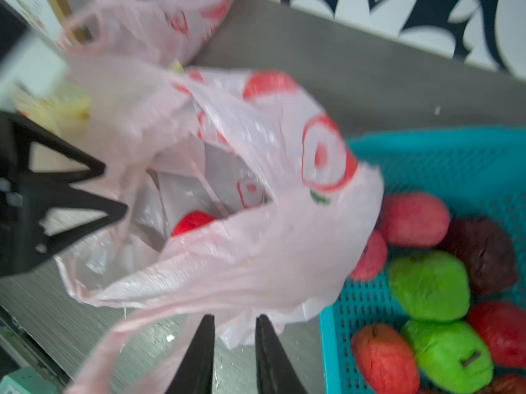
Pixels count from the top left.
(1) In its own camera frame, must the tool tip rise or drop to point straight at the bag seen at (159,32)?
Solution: Up, in the camera frame.
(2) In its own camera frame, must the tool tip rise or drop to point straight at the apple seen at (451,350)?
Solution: Down, in the camera frame.
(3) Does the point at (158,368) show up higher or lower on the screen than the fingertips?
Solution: The point at (158,368) is lower in the photo.
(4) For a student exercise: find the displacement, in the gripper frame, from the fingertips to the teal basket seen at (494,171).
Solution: 28.5cm to the right, 0.1cm up and 17.7cm forward.
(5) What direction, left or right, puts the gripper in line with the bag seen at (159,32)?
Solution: For the bag seen at (159,32), it's left.
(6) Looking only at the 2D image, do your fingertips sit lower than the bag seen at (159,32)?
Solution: Yes.
